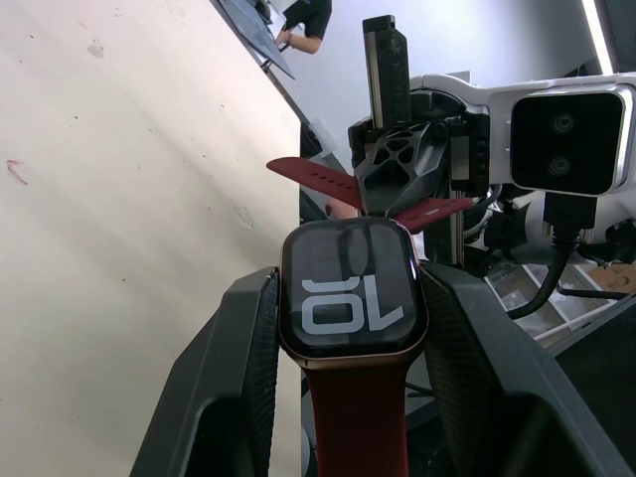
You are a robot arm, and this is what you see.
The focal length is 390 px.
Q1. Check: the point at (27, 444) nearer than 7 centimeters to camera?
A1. no

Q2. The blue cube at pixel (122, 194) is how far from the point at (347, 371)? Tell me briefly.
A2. I don't see a blue cube.

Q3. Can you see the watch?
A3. yes

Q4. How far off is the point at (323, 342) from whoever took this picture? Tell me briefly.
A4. About 8.3 centimeters from the camera.

